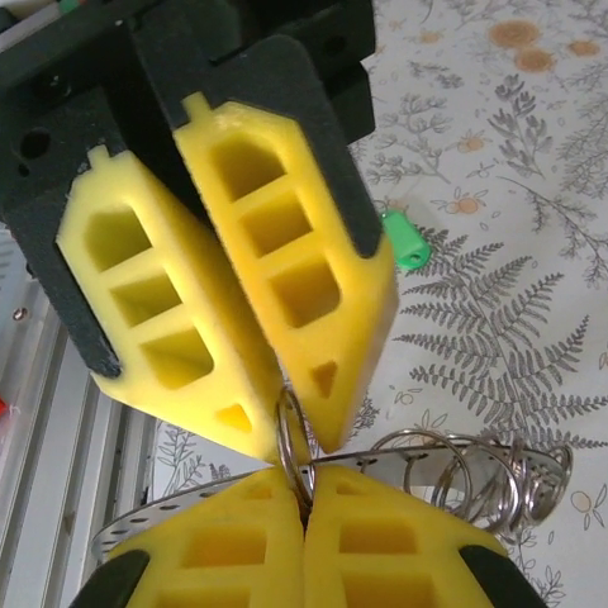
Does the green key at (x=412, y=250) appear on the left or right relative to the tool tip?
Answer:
right
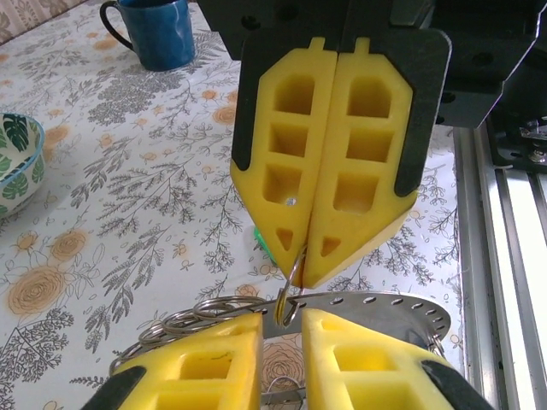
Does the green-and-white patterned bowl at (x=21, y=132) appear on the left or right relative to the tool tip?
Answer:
left
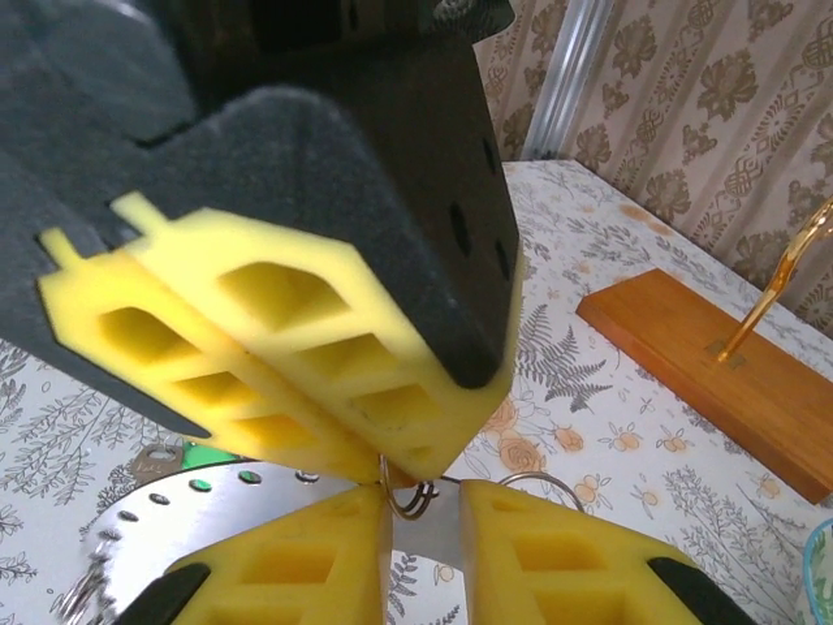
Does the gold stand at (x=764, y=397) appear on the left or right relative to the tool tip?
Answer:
right
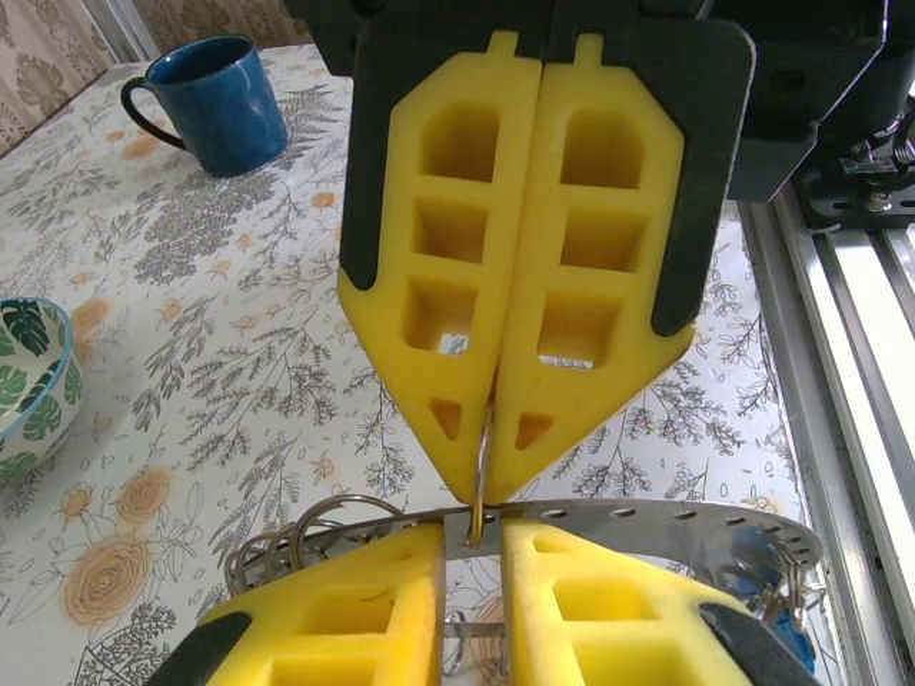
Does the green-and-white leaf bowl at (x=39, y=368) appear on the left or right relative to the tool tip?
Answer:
left
